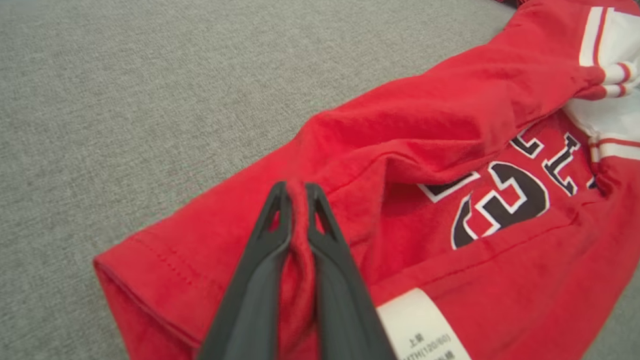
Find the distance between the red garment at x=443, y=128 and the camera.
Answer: Around 16.4 centimeters
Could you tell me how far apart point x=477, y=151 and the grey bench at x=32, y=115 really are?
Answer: Around 21.7 centimeters
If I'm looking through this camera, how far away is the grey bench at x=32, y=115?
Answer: Around 14.0 centimeters
